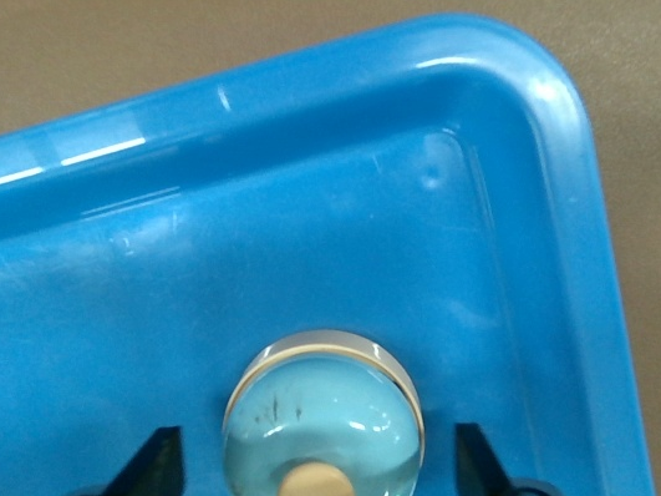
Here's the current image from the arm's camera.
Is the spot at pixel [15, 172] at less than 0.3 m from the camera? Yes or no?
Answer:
Yes
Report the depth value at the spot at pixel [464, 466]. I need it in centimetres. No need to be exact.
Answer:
It's roughly 13 cm from the lens.
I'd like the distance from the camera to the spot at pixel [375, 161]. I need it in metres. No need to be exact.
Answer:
About 0.15 m.
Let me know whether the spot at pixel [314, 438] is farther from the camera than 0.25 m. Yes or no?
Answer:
No
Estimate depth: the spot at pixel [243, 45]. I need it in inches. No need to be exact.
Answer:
Estimated at 6 in.
